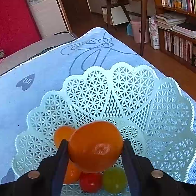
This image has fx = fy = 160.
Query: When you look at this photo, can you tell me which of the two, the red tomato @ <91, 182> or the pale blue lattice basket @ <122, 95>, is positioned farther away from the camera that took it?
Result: The pale blue lattice basket, I'd say.
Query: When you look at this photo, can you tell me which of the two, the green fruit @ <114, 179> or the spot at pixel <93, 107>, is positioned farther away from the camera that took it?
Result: The spot at pixel <93, 107>, I'd say.
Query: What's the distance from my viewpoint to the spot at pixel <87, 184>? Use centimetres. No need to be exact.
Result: 16 cm from the camera.
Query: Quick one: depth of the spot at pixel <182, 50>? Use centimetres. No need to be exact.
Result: Close to 149 cm.
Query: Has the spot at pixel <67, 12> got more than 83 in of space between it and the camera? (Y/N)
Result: Y.
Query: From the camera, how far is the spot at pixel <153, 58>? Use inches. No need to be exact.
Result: It's roughly 68 in from the lens.
